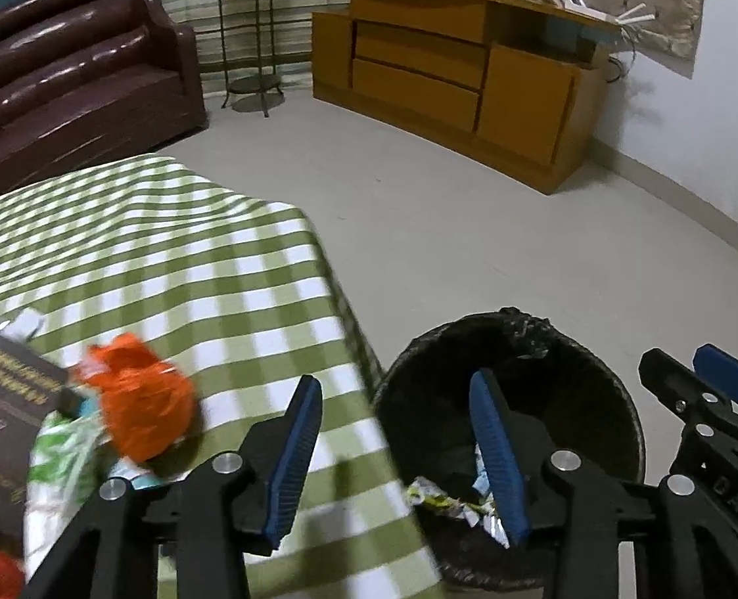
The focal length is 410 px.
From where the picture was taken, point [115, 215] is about 285 mm away.
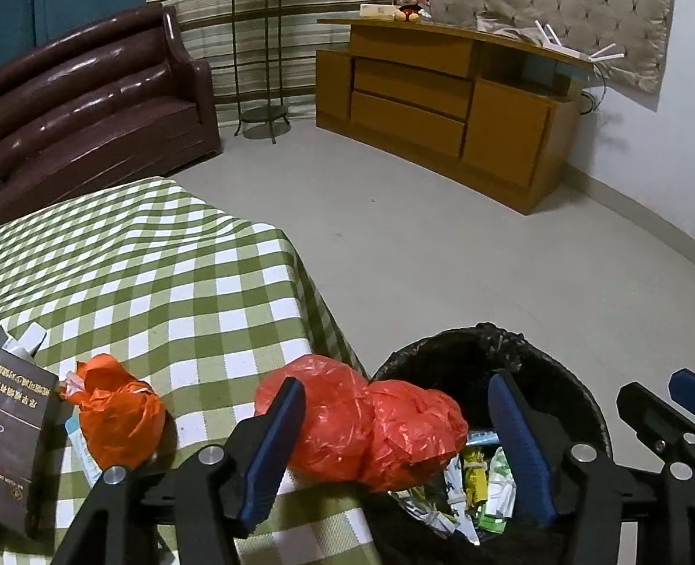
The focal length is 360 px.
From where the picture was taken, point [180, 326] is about 175 mm away.
